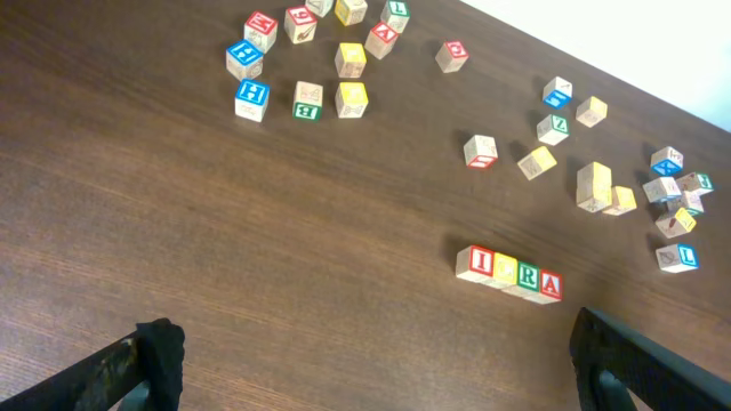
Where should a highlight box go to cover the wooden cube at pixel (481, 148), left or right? right
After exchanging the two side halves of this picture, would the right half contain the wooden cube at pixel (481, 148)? no
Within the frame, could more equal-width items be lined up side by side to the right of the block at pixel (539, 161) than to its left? no
